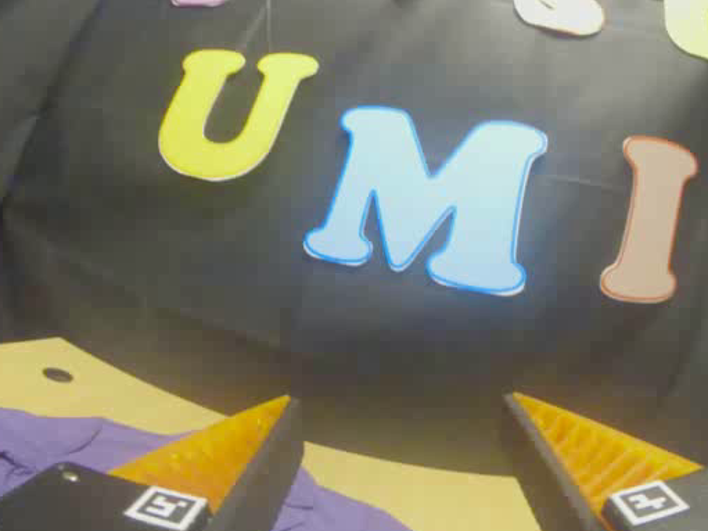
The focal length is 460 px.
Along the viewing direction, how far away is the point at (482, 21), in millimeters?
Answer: It's roughly 453mm from the lens.
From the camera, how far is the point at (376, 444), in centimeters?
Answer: The camera is 48.6cm from the point at (376, 444).
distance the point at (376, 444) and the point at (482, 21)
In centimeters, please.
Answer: Around 59.2cm.
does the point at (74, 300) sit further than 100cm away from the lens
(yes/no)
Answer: no
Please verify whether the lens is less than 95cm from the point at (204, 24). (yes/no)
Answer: yes
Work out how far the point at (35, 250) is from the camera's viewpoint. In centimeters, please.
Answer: Roughly 55.1cm from the viewpoint.
